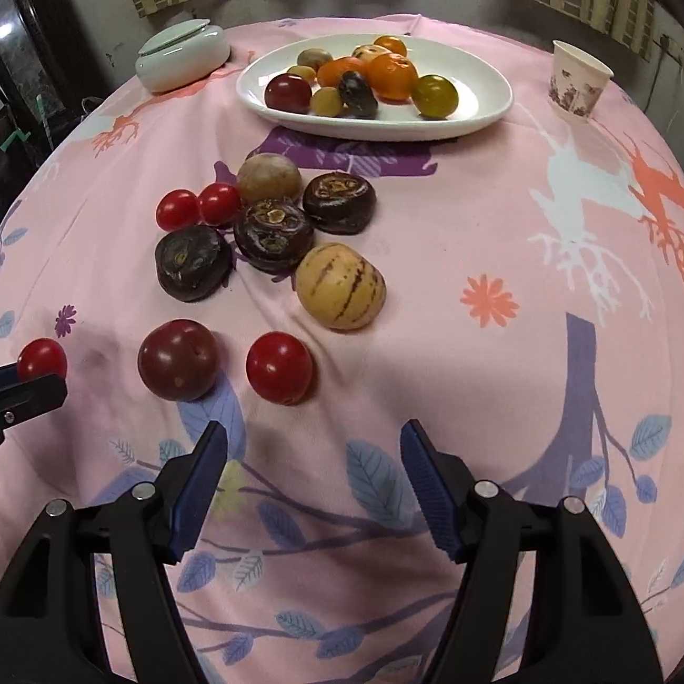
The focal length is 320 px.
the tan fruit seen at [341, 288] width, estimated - 1.6in
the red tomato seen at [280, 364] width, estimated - 1.2in
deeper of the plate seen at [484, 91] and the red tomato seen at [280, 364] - the plate
